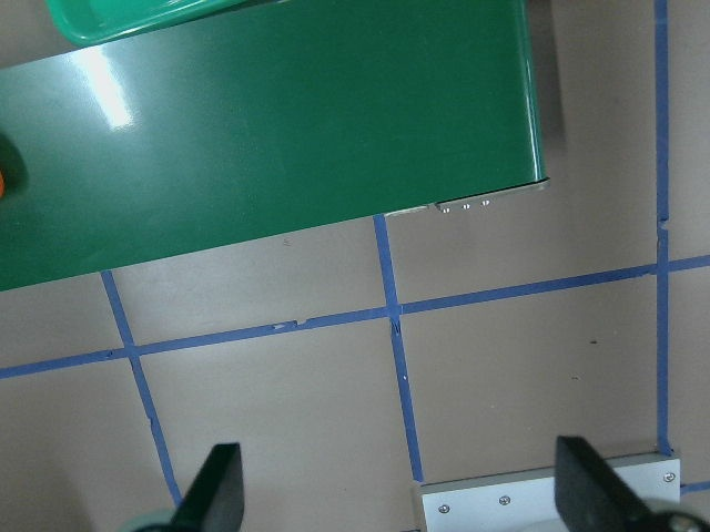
the spot at (263,229) distance from viewpoint:
370 millimeters
the spot at (541,471) z-depth:
510 millimeters
camera depth of the spot at (676,173):
426 millimeters
camera range to the spot at (609,514):
113 millimeters
the spot at (541,471) distance from the spot at (676,173):
304 millimeters
depth at the spot at (680,252):
446 millimeters
